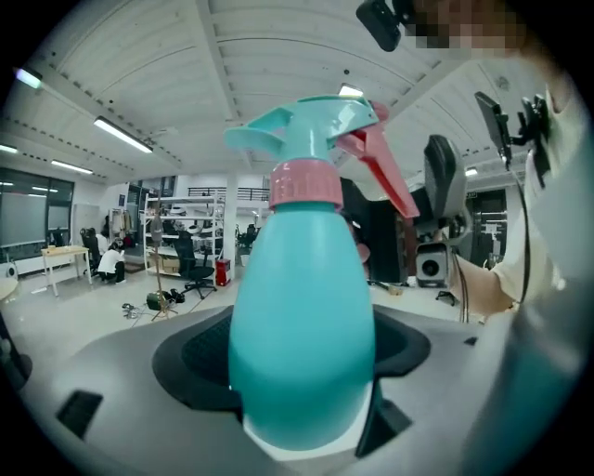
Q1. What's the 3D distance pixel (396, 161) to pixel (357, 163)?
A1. 93.4 centimeters.

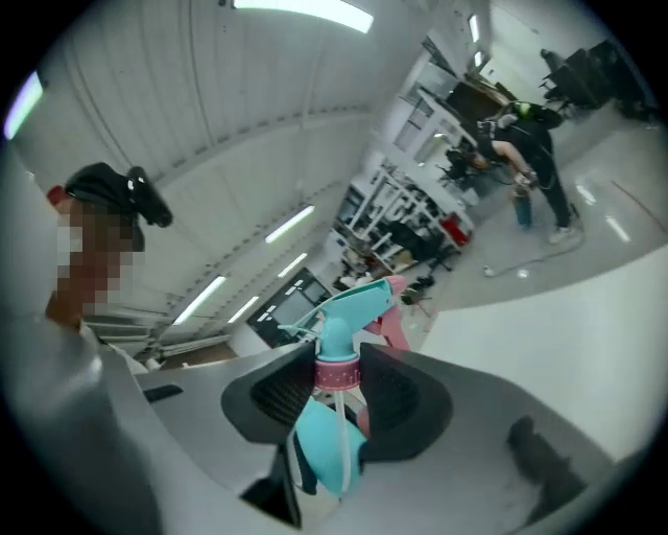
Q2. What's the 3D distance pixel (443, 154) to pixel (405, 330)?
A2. 795.9 centimeters.

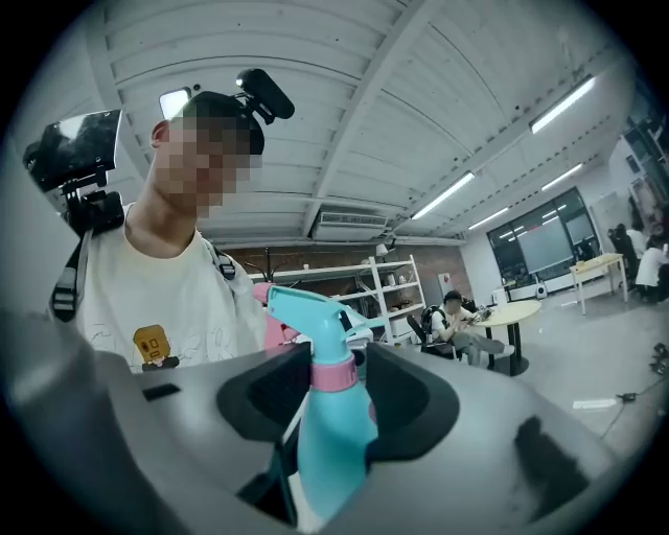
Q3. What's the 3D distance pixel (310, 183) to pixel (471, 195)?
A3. 356.8 centimeters.

